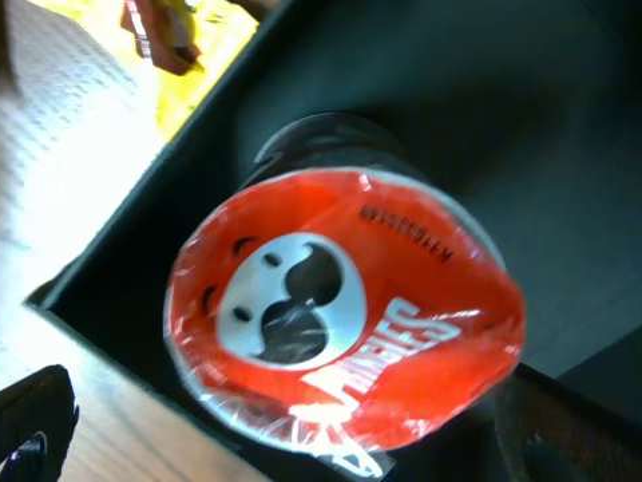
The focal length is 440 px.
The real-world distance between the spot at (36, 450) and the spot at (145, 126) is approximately 0.13 m.
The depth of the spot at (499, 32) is 0.16 m.
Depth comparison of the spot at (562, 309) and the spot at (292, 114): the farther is the spot at (562, 309).
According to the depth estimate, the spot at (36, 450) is 0.08 m from the camera.
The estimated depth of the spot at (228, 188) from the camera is 0.18 m.
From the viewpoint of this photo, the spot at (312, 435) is 0.10 m away.
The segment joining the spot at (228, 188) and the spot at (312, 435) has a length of 0.12 m.
